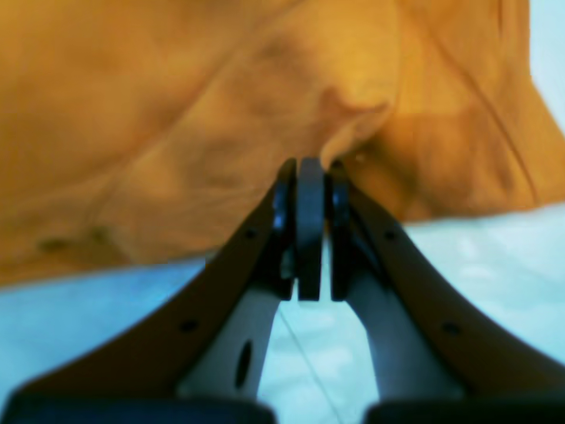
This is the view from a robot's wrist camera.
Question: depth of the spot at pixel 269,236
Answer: Its depth is about 0.084 metres.

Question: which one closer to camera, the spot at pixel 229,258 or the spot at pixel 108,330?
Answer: That would be the spot at pixel 229,258.

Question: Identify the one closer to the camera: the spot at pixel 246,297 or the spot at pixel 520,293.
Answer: Pretty sure it's the spot at pixel 246,297.

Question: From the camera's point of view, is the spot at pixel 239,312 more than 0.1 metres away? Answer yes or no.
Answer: no

